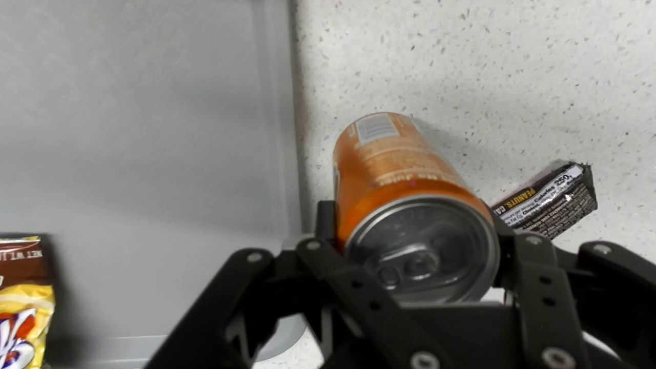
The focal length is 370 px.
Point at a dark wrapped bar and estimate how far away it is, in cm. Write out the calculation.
Position in the image: (548, 200)
Opposite edges: (534, 177), (568, 227)
Size in the image = sqrt((568 - 534)**2 + (227 - 177)**2) = 60 px
Physical size ~ 3.7 cm
Depth = focal length * physical size / size in the image = 370 * 3.7 / 60 = 22.8 cm
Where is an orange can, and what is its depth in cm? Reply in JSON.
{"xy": [394, 159], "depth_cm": 15.0}
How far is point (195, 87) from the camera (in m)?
0.207
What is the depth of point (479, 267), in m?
0.135
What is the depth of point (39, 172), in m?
0.228
